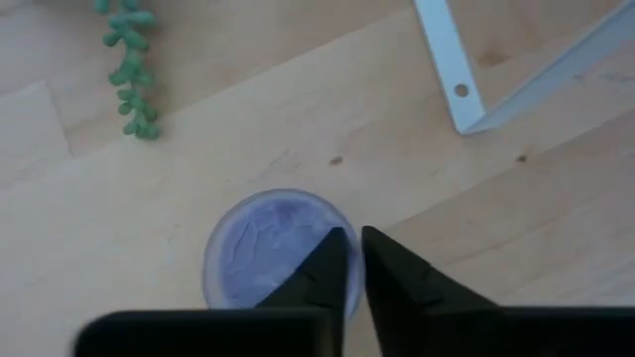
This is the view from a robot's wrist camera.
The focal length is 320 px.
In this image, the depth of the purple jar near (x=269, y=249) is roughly 0.123 m.
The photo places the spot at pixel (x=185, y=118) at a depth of 0.153 m.
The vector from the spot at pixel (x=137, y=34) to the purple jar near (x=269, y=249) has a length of 0.123 m.
